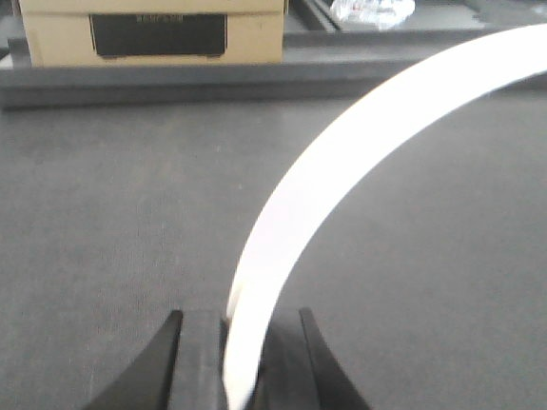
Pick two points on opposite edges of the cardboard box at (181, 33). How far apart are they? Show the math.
Physical span ≈ 44.5 cm
Edge pixels: (26, 33), (282, 33)
Span in pixels = 282 - 26 = 256 px
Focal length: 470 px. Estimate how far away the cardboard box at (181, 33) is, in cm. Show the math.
Distance from the camera = focal length × physical span / span in pixels = 470 × 44.5 / 256 = 81.7 cm
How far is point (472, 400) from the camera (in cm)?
44.9
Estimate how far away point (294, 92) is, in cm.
92.3
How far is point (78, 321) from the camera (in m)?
0.501
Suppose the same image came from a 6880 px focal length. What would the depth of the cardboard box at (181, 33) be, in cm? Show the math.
Distance from the camera = focal length × physical span / span in pixels = 6880 × 44.5 / 256 = 1195.9 cm
